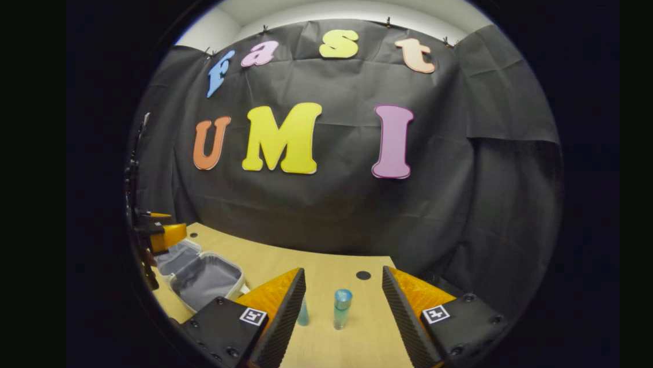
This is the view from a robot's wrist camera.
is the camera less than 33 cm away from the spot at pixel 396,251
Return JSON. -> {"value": false}
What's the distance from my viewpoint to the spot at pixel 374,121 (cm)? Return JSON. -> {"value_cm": 71.7}
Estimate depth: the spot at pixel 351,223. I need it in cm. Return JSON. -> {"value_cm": 77.3}
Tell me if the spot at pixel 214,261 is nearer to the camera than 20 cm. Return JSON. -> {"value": false}
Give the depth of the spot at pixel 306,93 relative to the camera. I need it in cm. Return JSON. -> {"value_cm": 74.7}
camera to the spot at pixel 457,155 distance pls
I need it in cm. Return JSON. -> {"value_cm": 70.9}
